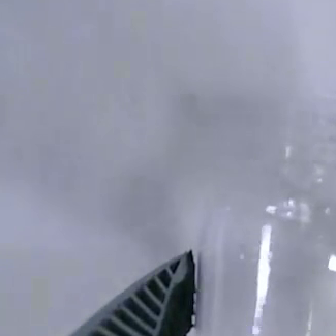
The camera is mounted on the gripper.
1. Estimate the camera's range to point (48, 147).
About 131 mm.
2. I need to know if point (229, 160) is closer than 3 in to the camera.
Nope.
